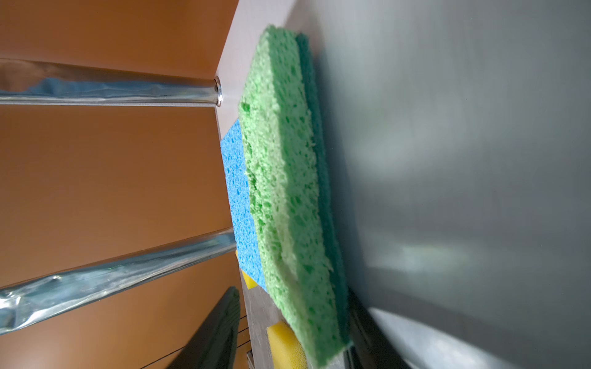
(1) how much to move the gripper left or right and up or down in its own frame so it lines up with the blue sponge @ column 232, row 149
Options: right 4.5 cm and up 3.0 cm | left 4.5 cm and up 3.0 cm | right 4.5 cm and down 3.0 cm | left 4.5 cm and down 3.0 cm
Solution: left 4.5 cm and up 3.0 cm
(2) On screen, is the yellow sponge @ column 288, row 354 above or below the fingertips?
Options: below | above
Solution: below
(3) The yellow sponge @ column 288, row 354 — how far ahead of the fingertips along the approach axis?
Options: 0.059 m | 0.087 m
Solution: 0.087 m
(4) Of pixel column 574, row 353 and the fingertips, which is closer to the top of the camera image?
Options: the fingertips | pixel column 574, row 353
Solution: the fingertips
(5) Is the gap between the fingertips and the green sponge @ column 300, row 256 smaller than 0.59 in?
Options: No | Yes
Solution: No
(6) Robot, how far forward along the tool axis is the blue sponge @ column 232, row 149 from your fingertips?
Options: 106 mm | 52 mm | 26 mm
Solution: 106 mm
